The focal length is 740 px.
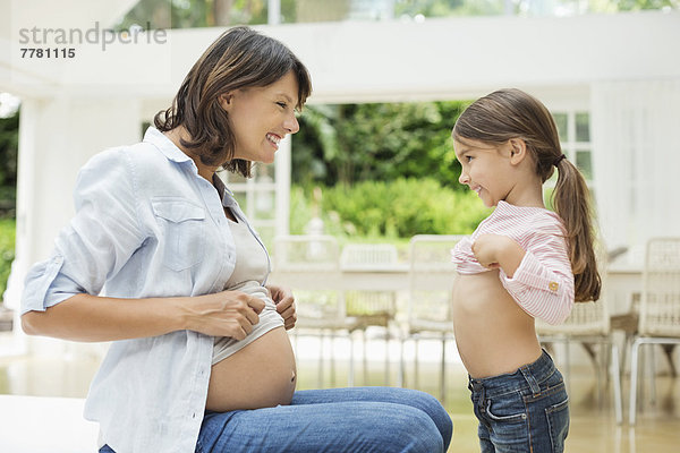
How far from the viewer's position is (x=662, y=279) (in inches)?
160

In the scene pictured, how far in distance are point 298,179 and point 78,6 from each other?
6008 mm

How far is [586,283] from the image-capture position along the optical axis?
1.72m

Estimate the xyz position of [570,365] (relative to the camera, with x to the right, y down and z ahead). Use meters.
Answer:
(1.99, 1.20, 6.34)

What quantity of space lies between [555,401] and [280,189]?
237 inches

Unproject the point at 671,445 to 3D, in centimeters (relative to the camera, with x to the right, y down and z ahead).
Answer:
(156, 103, 346)

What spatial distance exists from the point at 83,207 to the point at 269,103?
425 millimetres

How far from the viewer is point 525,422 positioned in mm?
1521

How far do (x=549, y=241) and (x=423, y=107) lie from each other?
11.7 meters

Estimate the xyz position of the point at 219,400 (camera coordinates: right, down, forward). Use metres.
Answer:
(-0.21, 0.31, 1.30)

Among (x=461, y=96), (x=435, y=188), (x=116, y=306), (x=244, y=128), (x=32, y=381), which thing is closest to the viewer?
(x=116, y=306)

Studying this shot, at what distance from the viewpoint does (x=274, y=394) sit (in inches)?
54.3

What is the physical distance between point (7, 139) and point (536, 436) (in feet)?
38.2

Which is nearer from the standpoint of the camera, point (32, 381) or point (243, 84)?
point (243, 84)

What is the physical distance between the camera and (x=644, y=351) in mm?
5875

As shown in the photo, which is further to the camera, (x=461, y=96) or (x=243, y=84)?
(x=461, y=96)

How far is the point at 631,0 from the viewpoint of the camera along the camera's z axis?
672 cm

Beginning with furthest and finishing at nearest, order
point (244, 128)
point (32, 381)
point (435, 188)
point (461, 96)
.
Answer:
point (435, 188) > point (461, 96) > point (32, 381) > point (244, 128)

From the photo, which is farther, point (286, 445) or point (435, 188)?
point (435, 188)

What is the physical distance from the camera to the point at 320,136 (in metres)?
12.3

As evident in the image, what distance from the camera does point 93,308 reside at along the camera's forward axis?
1.18 metres

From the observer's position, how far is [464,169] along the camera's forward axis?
1714 millimetres

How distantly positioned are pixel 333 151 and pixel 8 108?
523cm
